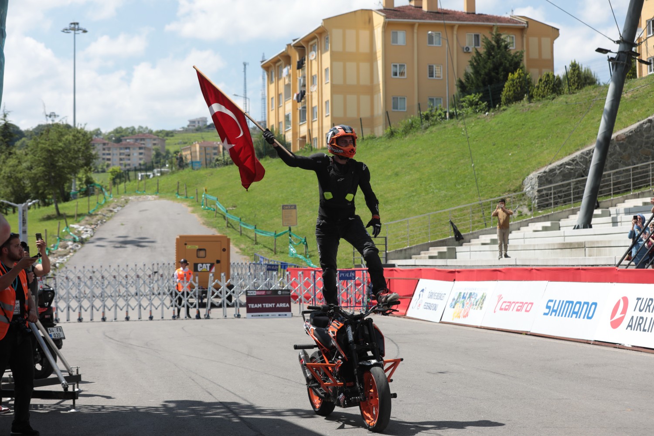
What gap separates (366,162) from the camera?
52406 mm

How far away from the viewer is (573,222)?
25781mm

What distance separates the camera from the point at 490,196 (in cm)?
3572

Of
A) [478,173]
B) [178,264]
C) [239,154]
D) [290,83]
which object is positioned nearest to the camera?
[239,154]

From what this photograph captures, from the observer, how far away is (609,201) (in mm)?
27031

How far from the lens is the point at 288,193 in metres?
54.2

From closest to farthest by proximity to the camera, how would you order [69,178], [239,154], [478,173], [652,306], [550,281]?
[239,154]
[652,306]
[550,281]
[478,173]
[69,178]

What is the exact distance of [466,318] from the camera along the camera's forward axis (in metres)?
17.7

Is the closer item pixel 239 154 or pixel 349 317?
pixel 349 317

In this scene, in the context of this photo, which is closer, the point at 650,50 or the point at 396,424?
the point at 396,424

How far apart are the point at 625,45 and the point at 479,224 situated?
42.1ft

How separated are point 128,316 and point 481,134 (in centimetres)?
3106

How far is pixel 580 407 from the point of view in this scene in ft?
23.6

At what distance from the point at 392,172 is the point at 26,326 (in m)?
42.7

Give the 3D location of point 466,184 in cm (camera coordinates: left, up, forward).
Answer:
(-786, 190, 3988)

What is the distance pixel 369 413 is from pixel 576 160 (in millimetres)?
28597

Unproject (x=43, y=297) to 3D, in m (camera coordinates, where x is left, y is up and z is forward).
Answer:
(4.33, -1.22, 10.85)

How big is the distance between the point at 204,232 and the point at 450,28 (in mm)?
31629

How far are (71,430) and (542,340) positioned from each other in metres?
9.89

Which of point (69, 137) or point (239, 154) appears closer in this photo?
point (239, 154)

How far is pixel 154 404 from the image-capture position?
771cm

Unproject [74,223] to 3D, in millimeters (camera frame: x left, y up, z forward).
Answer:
(18948, -442, 53281)

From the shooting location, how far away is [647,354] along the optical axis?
37.9ft
